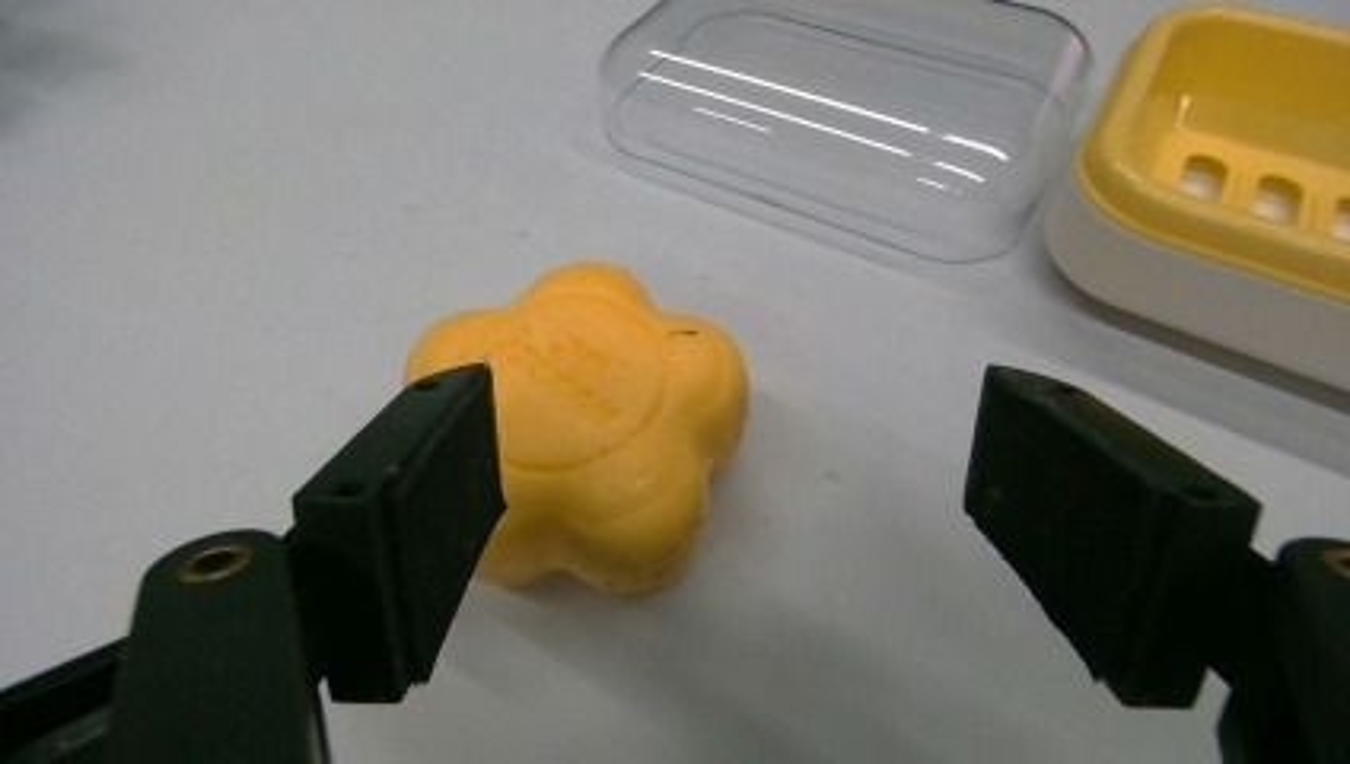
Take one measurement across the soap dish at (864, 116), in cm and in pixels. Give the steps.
Real size ≈ 14.2 cm
Edge pixels: (606, 132), (1068, 132)
Size in pixels = 1068 − 606 = 462 px
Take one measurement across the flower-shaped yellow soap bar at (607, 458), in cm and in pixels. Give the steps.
Real size ≈ 6.2 cm
Edge pixels: (543, 279), (654, 588)
Size in pixels = √((654 − 543)² + (588 − 279)²) = 328 px
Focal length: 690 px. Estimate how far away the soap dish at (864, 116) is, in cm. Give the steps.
Distance from the camera = focal length × real size ÷ size in pixels = 690 × 14.2 ÷ 462 = 21.2 cm
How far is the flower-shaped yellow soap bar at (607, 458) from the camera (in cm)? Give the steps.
Distance from the camera = focal length × real size ÷ size in pixels = 690 × 6.2 ÷ 328 = 13.0 cm
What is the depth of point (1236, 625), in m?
0.07
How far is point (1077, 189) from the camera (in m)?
0.15
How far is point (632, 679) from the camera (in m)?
0.12
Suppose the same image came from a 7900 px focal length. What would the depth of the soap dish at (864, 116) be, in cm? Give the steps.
Distance from the camera = focal length × real size ÷ size in pixels = 7900 × 14.2 ÷ 462 = 242.8 cm
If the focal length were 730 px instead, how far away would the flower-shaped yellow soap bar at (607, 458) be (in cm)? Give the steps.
Distance from the camera = focal length × real size ÷ size in pixels = 730 × 6.2 ÷ 328 = 13.8 cm
